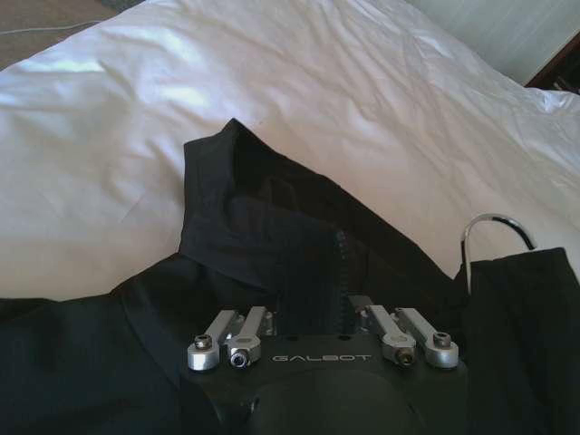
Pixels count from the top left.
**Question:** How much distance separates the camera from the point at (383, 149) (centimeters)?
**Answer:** It's about 44.8 cm away.

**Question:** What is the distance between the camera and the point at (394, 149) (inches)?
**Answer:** I'd say 18.0 in.

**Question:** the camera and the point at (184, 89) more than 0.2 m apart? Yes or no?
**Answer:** Yes.

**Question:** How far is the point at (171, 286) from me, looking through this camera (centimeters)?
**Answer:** Looks like 20.4 cm.

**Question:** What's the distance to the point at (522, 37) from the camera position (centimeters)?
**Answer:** Depth: 289.9 cm.

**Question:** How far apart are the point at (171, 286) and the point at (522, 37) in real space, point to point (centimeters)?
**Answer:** I get 367.1 cm.

